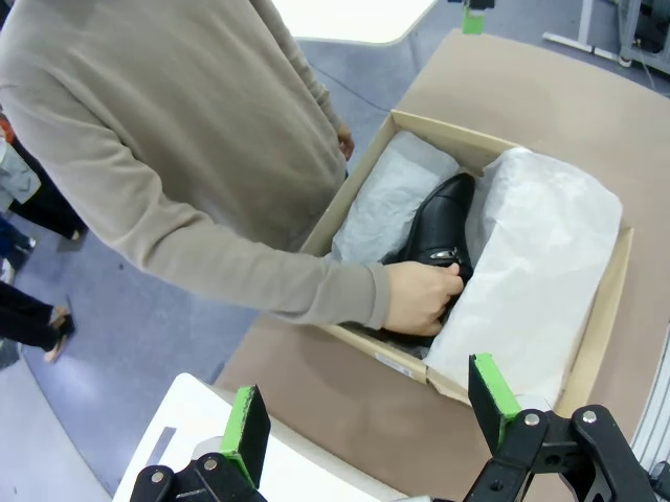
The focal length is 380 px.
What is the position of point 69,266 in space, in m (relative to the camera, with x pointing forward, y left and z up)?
(2.285, 1.922, -0.066)

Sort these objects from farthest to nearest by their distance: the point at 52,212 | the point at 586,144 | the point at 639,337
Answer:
1. the point at 52,212
2. the point at 586,144
3. the point at 639,337

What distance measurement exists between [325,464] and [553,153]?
1.996 ft

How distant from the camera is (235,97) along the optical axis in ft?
1.478

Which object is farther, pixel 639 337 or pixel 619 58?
pixel 619 58

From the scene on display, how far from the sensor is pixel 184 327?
5.844ft

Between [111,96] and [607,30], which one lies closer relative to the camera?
[111,96]

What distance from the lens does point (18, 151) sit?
1.798 metres

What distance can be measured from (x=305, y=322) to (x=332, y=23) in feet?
2.875

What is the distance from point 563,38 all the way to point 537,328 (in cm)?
222.7

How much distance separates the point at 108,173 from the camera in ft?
1.119

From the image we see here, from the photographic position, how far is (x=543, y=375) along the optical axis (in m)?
0.422

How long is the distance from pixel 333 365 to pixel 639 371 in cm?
46.0

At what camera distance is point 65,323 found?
202.6 cm

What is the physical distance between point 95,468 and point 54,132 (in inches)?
82.26

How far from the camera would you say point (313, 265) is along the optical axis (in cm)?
40.7

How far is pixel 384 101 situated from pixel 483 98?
1.361 metres

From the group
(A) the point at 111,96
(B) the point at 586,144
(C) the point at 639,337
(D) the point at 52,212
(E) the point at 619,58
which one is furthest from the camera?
(D) the point at 52,212

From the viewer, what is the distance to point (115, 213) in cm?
35.7

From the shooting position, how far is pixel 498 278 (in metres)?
0.424

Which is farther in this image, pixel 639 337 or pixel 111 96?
pixel 639 337

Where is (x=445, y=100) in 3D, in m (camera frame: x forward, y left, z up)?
(0.689, -0.217, 0.309)

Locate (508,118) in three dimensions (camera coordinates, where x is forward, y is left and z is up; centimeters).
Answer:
(63.5, -32.5, 26.1)
